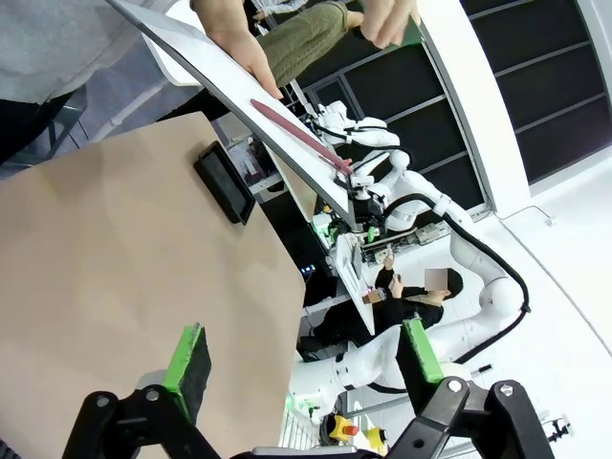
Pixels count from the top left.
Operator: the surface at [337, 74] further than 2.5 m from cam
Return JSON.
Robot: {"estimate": true}
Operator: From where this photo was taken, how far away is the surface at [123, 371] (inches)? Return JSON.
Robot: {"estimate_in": 13.7}
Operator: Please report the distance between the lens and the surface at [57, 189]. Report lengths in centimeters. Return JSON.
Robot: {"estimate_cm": 35.4}
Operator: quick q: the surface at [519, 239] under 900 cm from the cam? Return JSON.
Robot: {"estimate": true}
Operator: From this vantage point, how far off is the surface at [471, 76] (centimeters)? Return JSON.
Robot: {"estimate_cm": 401.0}
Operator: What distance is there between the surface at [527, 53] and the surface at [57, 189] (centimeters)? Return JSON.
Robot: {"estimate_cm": 555.3}
